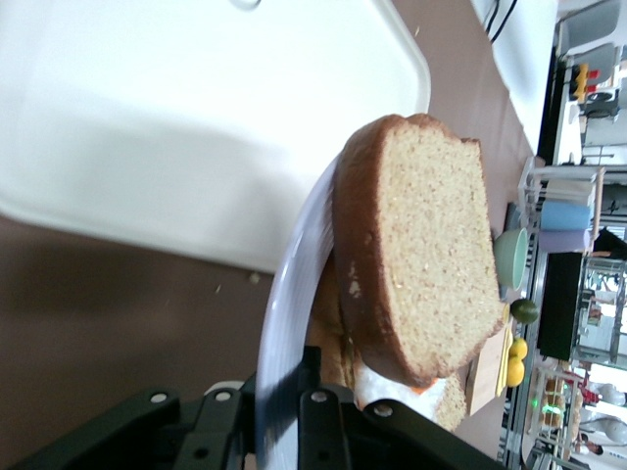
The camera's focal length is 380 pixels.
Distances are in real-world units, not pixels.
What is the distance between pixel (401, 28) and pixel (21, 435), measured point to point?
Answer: 42.6 cm.
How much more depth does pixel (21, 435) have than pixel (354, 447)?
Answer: 5.8 cm.
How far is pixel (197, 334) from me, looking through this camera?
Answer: 23.5 cm.
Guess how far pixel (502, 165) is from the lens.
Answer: 82.6 cm.
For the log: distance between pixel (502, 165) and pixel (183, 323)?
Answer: 80.0 cm.
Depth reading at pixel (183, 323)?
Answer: 22.6 cm.
